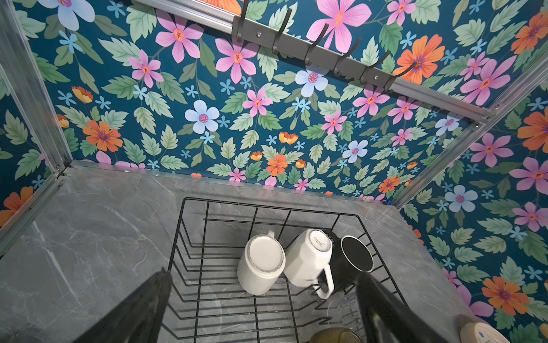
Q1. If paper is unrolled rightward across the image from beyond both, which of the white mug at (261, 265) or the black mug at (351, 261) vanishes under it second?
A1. The black mug.

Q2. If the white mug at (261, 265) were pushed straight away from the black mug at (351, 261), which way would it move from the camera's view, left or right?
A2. Left.

